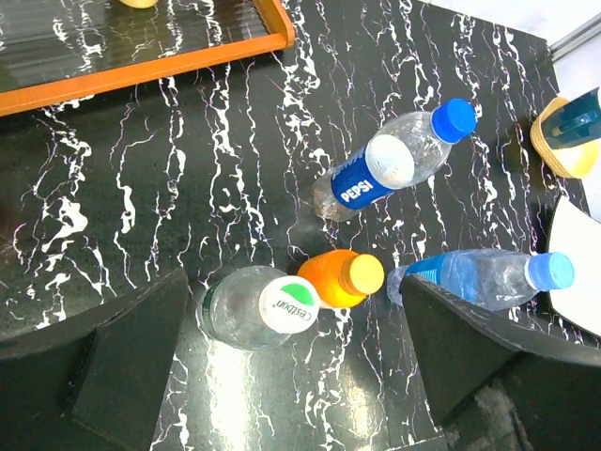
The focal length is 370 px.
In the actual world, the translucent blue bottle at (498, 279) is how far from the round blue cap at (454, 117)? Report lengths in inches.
approx 6.4 inches

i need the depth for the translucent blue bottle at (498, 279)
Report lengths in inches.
Close to 13.4 inches.

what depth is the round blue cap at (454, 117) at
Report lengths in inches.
10.8 inches from the camera.

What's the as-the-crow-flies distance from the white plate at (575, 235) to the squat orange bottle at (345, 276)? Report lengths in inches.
It comes to 21.2 inches.

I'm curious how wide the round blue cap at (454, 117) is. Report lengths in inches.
I'd estimate 1.3 inches.

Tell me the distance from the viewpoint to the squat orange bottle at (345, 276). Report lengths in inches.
Estimated at 13.9 inches.

